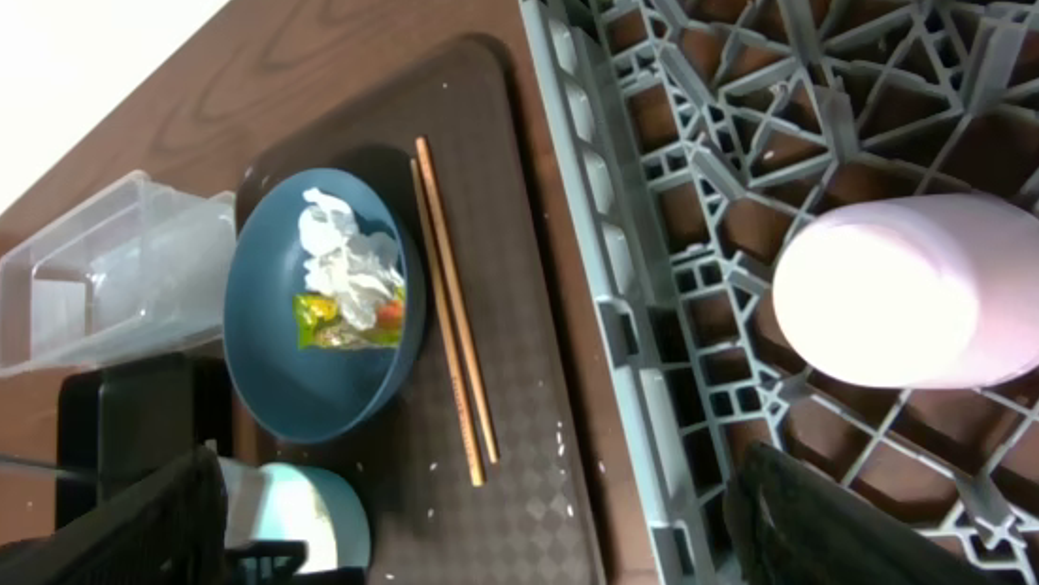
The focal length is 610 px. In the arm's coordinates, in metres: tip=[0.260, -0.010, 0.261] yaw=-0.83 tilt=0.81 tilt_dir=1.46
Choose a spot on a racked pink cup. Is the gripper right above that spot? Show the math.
Racked pink cup: pixel (923, 287)
Spot straight below the gripper: (763, 407)
Gap right in the picture ≈ 0.065 m
Gap up in the picture ≈ 0.043 m
Picture right, in the arm's axes = (cos(yaw), sin(yaw)) = (cos(-0.83), sin(-0.83)) = (0.675, -0.738)
Picture up, in the arm's axes = (-sin(yaw), cos(yaw)) = (0.738, 0.675)
Move = gap right · picture right + gap up · picture up = 0.065 · (0.675, -0.738) + 0.043 · (0.738, 0.675) = (0.076, -0.019) m
Target = tip + move = (0.260, -0.010) + (0.076, -0.019) = (0.336, -0.029) m
Length of the move = √(0.076² + (-0.019)²) = 0.078 m
Lined up (within 0.02 m)? 0.078 ≥ 0.02, so no
